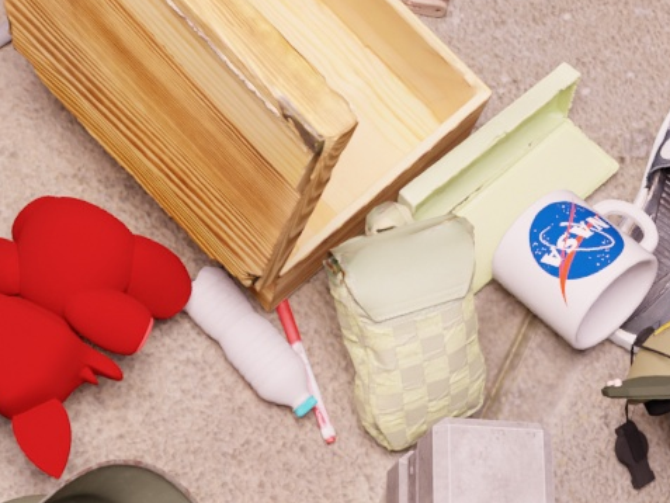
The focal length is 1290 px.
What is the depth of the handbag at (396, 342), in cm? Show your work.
Edges: (387, 202), (410, 447)
Real size ≈ 18.9 cm
Size in pixels = √((410 - 387)² + (447 - 202)²) = 246 px
Distance from the camera = focal length · real size / size in pixels = 1290 · 18.9 / 246 = 99.1 cm
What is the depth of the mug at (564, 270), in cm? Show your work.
Edges: (523, 211), (636, 310)
Real size ≈ 11.7 cm
Size in pixels = √((636 - 523)² + (310 - 211)²) = 150 px
Distance from the camera = focal length · real size / size in pixels = 1290 · 11.7 / 150 = 100.6 cm
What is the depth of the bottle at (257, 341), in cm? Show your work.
Edges: (194, 278), (309, 410)
Real size ≈ 13.7 cm
Size in pixels = √((309 - 194)² + (410 - 278)²) = 175 px
Distance from the camera = focal length · real size / size in pixels = 1290 · 13.7 / 175 = 101.0 cm
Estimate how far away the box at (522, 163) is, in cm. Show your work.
Edges: (411, 214), (579, 73)
Real size ≈ 17.7 cm
Size in pixels = √((579 - 411)² + (214 - 73)²) = 219 px
Distance from the camera = focal length · real size / size in pixels = 1290 · 17.7 / 219 = 104.3 cm
